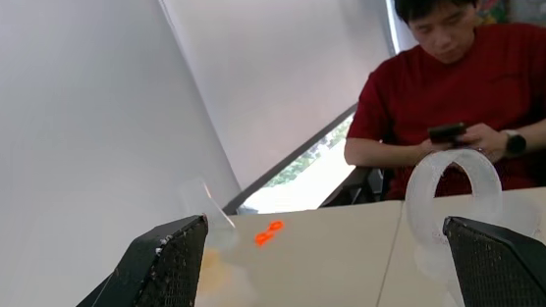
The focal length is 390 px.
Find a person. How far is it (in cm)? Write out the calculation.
Pixel: (467, 90)
Opposite edges: (393, 172), (528, 23)
Size in pixels = √((528 - 393)² + (172 - 23)²) = 201 px
True size ≈ 48.3 cm
Distance from the camera = focal length · true size / size in pixels = 390 · 48.3 / 201 = 93.7 cm
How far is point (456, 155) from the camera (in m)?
0.11
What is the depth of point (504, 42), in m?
0.93
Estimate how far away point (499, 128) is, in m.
0.94
